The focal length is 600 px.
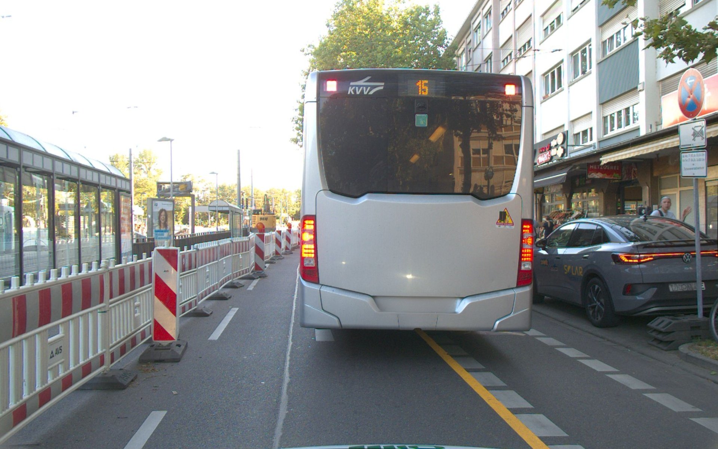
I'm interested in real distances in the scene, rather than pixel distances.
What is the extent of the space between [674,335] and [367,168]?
439 centimetres

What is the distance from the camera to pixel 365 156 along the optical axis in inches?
247

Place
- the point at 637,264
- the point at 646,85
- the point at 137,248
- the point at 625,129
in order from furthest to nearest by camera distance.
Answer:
the point at 625,129
the point at 646,85
the point at 137,248
the point at 637,264

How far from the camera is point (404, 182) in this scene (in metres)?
6.25

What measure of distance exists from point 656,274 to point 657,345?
106 centimetres

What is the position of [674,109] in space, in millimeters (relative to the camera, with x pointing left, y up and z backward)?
(-7636, 2621, -14868)

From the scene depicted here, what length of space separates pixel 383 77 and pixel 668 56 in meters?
3.56

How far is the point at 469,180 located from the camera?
6.29m

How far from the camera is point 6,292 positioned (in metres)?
3.76

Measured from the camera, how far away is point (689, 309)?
8.39 meters

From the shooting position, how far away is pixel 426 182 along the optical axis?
626cm

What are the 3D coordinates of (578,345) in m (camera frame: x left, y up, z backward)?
(-2.77, -1.54, -7.81)

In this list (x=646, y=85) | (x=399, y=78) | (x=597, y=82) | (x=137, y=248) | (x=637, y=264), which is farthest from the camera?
(x=597, y=82)

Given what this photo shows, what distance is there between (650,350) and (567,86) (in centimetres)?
2104

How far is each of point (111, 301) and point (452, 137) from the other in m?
3.70

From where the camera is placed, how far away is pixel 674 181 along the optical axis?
18.8 metres

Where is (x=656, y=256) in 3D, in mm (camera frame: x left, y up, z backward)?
(-4030, -470, -8356)

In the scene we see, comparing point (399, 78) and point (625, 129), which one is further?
point (625, 129)

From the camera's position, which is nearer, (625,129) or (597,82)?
(625,129)

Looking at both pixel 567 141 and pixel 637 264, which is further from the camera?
pixel 567 141

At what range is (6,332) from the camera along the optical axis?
3.71 m

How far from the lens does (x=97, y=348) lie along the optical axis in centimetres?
535

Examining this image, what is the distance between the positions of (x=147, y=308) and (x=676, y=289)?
22.7 feet
